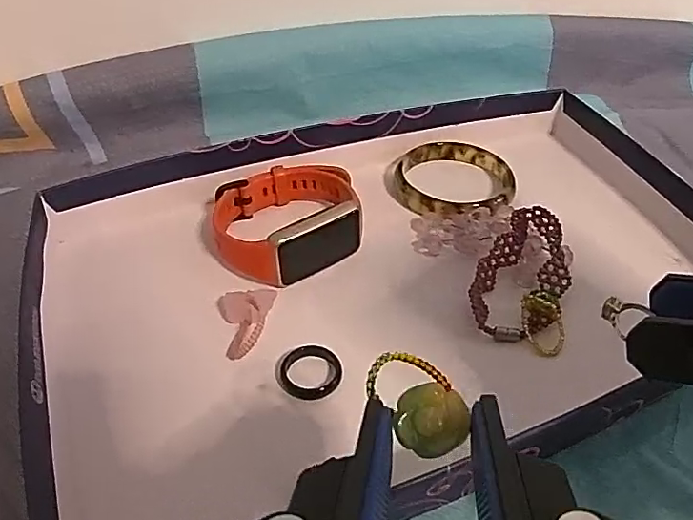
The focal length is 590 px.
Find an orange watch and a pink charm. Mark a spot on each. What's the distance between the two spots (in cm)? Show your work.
Orange watch: at (323, 239), depth ~ 23.6 cm
Pink charm: at (243, 308), depth ~ 21.7 cm
Difference across the image ~ 3.9 cm
Depth difference = 23.6 - 21.7 = 1.9 cm
Straight-line distance = sqrt(difference across the image**2 + depth difference**2) = sqrt(3.9**2 + 1.9**2) = 4.3 cm
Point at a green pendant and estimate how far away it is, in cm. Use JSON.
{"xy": [429, 411], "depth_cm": 12.6}
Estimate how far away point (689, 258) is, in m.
0.277
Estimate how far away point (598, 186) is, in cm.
31.6
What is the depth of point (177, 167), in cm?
25.5
